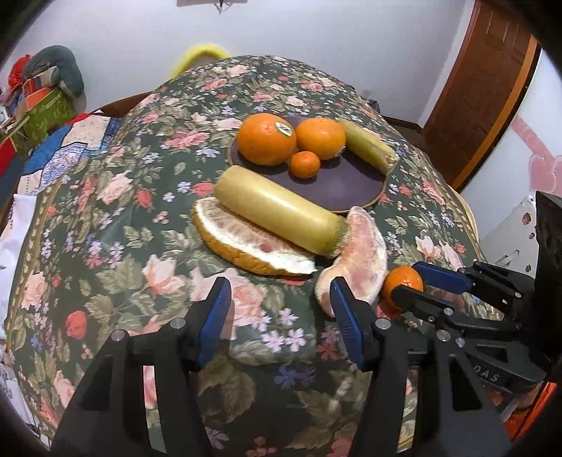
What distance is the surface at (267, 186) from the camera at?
167 mm.

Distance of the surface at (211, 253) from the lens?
About 167 mm from the camera.

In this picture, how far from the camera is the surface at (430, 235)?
The depth is 212 mm.

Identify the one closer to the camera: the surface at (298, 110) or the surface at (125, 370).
Looks like the surface at (125, 370).

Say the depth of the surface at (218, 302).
Roughly 93 mm from the viewpoint.

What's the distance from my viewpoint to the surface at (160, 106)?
380 mm, roughly.

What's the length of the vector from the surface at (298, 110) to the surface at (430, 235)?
They're about 326 mm apart.

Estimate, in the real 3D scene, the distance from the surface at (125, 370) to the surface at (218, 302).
roughly 54 mm

